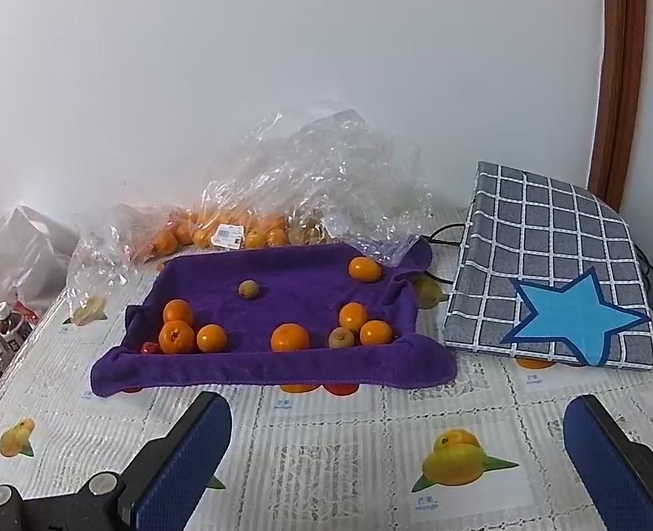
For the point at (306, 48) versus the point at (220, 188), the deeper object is the point at (220, 188).
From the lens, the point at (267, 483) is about 32 cm away.
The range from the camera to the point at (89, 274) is 59 cm.
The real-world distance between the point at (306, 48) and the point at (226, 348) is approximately 45 cm.
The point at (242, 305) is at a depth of 53 cm.
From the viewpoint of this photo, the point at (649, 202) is 51 cm away.
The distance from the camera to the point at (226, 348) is 46 cm.
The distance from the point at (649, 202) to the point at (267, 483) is 66 cm.
